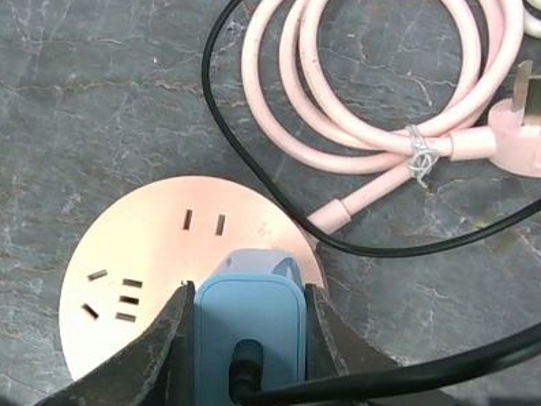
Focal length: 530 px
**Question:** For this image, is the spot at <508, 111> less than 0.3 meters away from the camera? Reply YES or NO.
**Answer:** YES.

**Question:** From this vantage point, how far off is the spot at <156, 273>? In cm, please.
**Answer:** 19.5 centimeters.

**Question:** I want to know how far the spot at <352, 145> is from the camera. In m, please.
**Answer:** 0.214 meters.

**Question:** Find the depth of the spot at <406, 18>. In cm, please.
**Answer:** 22.9 centimeters.

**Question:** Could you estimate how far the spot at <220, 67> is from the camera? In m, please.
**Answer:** 0.236 meters.

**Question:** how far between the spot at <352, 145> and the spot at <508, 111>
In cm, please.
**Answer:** 5.8 centimeters.

